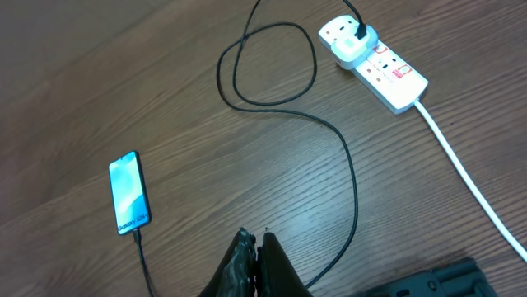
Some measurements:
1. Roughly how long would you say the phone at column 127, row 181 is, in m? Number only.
0.155
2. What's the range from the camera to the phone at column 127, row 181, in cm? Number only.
54.4
